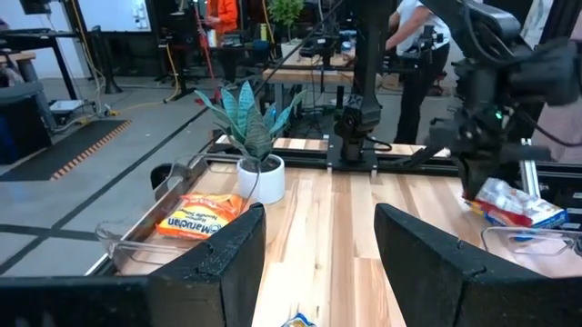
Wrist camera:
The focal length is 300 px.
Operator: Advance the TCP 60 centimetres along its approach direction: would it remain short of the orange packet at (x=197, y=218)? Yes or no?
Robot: No.
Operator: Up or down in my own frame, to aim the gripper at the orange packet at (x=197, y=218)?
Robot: Down.
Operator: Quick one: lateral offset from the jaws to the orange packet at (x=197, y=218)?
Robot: Left: 17.5 centimetres.
